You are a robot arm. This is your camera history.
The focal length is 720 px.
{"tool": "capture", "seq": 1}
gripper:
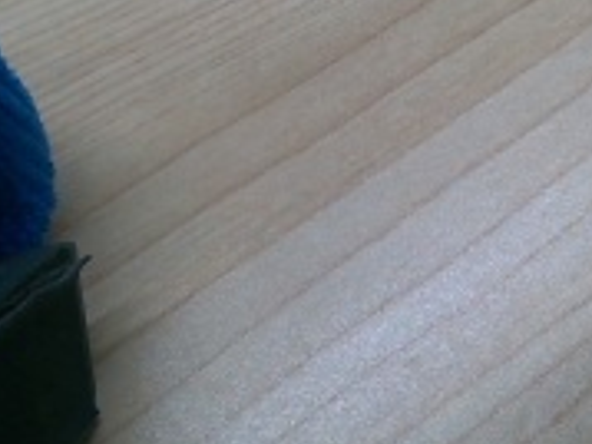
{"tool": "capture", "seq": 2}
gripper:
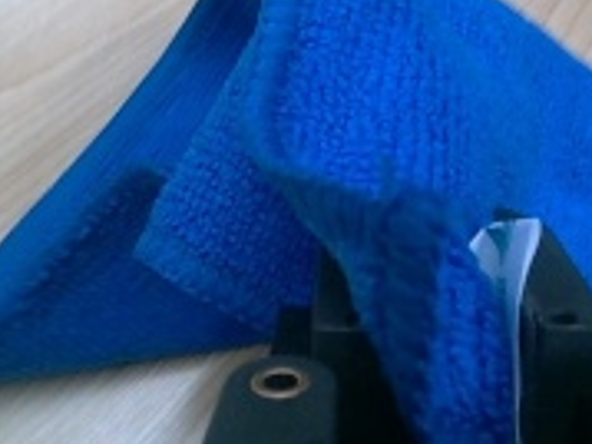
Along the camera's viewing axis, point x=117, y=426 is 15.2 centimeters out.
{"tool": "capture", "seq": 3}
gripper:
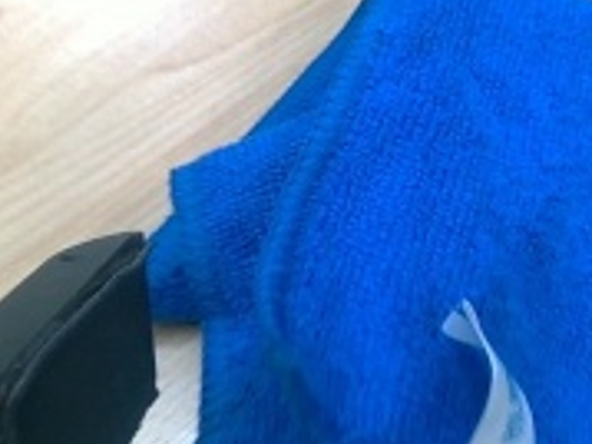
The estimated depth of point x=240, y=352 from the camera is 13.8 centimeters.
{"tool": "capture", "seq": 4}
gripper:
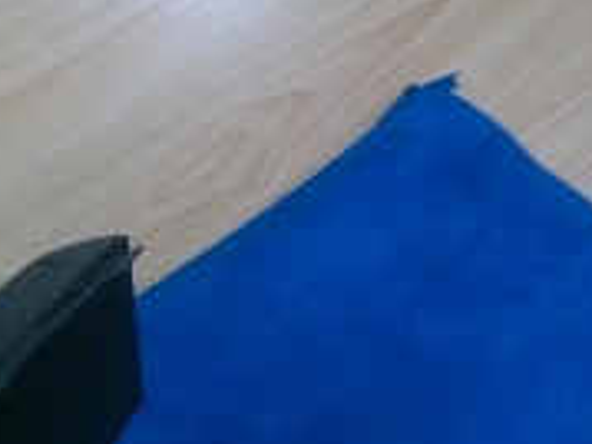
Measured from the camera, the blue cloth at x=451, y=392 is 17.7 centimeters away.
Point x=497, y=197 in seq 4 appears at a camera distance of 20.9 centimeters.
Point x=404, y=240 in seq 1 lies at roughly 10.5 centimeters from the camera.
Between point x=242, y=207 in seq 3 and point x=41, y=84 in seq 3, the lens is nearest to point x=242, y=207 in seq 3.
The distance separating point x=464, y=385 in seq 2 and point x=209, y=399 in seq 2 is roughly 8.9 centimeters.
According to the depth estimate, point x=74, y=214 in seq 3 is 17.9 centimeters from the camera.
